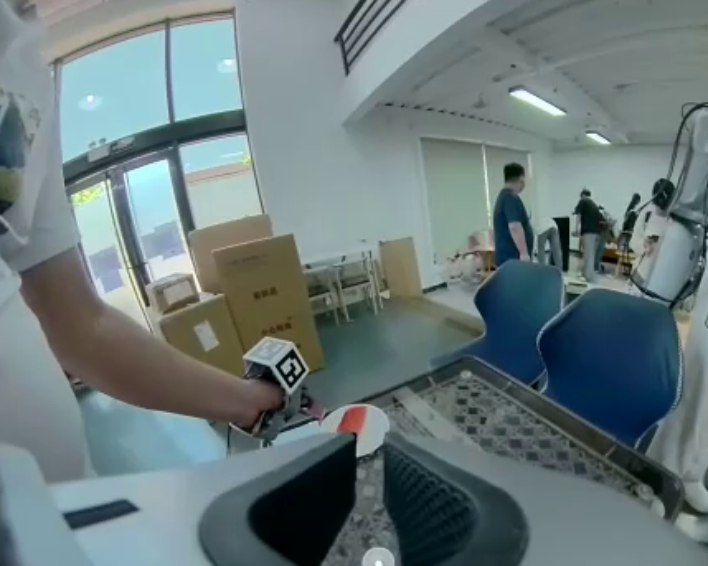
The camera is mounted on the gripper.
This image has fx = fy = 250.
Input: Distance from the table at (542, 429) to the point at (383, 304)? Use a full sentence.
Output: The 3D distance between the point at (383, 304) and the table at (542, 429) comes to 2.90 meters.
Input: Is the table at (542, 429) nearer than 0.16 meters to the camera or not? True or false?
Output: False.
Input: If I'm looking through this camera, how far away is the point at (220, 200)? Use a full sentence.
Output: From the lens, the point at (220, 200) is about 3.10 meters away.
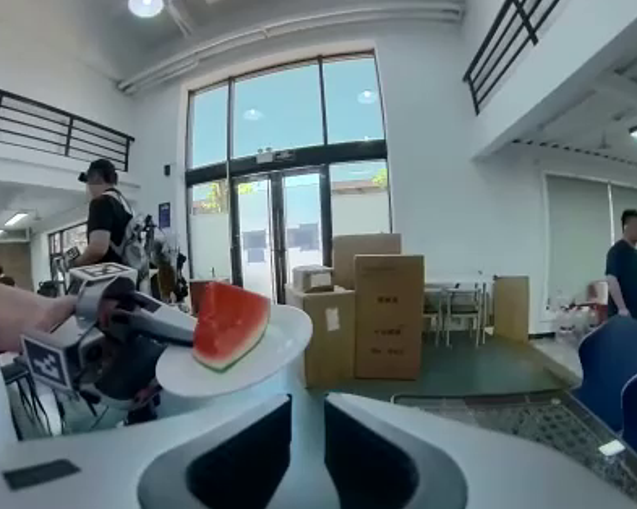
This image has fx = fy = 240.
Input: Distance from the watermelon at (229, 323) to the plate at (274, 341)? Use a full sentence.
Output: The 3D distance between the plate at (274, 341) and the watermelon at (229, 323) comes to 0.04 meters.
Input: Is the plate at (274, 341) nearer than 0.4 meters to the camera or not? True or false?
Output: True.
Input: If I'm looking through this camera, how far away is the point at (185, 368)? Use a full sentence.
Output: From the lens, the point at (185, 368) is about 0.18 meters away.
